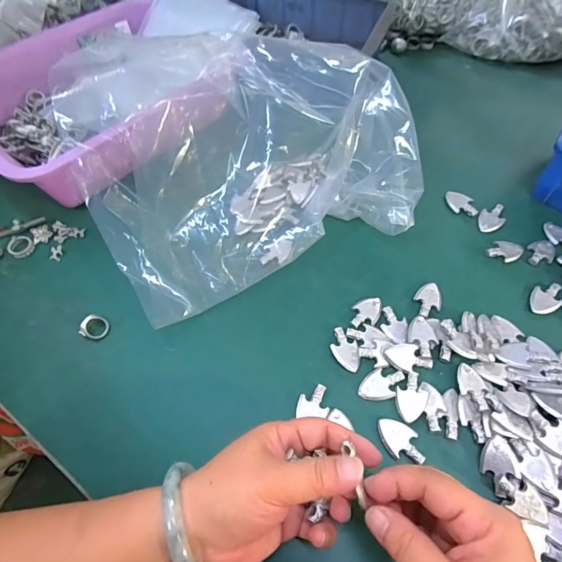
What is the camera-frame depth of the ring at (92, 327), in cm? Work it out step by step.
Edge pixels: (78, 327), (110, 327)
Physical size parallel to the image plane ≈ 2.9 cm
Apparent size = 110 - 78 = 32 px
Focal length ≈ 390 px
Distance from the camera = focal length * physical size / apparent size = 390 * 2.9 / 32 = 35.3 cm
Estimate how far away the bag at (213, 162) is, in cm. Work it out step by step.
Edge pixels: (78, 178), (421, 178)
Physical size parallel to the image plane ≈ 34.1 cm
Apparent size = 421 - 78 = 343 px
Distance from the camera = focal length * physical size / apparent size = 390 * 34.1 / 343 = 38.8 cm
